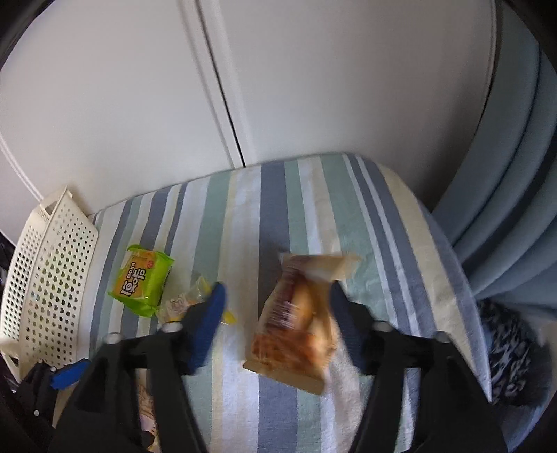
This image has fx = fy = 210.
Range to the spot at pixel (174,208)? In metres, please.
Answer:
Depth: 0.257 m.
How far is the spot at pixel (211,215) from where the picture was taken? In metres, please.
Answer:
It's roughly 0.242 m from the lens.
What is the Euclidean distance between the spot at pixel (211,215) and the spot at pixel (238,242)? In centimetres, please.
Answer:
Looks like 5.4 cm.
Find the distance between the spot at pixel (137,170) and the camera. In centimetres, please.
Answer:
Estimated at 25.4 cm.
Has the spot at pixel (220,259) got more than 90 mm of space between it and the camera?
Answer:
Yep.
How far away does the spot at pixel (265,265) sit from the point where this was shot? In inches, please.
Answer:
Maybe 7.8 in.
